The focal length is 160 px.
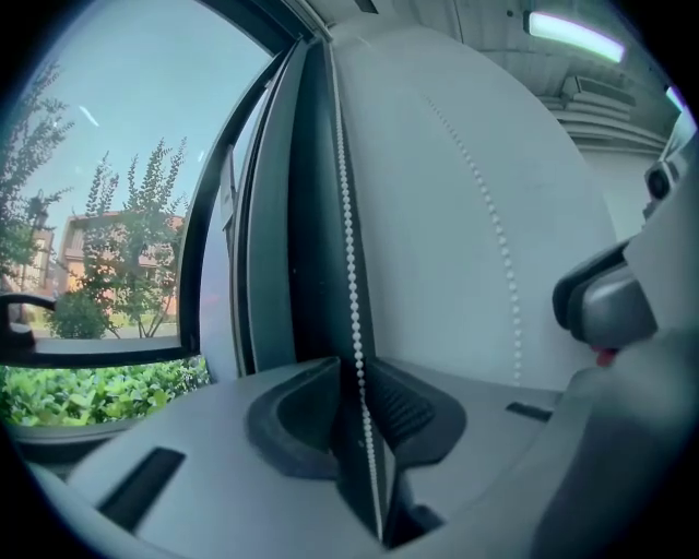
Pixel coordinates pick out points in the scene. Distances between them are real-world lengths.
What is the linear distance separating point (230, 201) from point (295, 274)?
0.418 feet

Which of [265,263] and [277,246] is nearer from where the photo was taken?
[265,263]

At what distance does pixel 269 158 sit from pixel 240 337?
0.427 feet

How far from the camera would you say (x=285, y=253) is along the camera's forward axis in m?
0.12

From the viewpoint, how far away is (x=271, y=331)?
91 mm

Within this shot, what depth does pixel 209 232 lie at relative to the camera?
0.22 metres

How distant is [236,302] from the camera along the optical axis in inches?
3.51

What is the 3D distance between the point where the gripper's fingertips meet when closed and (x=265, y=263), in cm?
8.8

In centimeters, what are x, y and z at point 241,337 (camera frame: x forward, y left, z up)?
(8.6, 6.5, -3.6)

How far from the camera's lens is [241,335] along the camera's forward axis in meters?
0.09

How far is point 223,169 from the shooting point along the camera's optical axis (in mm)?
188

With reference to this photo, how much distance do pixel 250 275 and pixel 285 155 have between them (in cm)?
12.4

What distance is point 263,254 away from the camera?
0.311ft

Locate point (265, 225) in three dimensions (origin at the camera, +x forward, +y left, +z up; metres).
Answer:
(0.098, 0.055, 0.035)

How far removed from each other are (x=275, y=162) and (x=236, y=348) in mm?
141

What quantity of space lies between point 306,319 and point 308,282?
0.091ft

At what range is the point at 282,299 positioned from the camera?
11.7cm

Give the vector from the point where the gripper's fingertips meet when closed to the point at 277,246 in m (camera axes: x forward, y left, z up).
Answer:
(0.007, 0.062, 0.077)

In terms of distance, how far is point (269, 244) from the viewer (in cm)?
9.9

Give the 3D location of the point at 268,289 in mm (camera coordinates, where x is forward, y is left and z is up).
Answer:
(94, 50, -7)

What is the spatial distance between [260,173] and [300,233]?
54 mm
